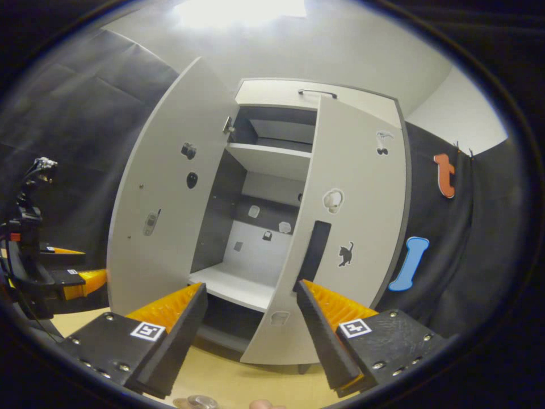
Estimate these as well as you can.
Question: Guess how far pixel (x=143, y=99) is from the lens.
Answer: About 18.7 in

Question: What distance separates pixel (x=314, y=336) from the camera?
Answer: About 3.6 in

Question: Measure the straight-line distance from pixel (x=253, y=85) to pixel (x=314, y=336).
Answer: About 26.4 in

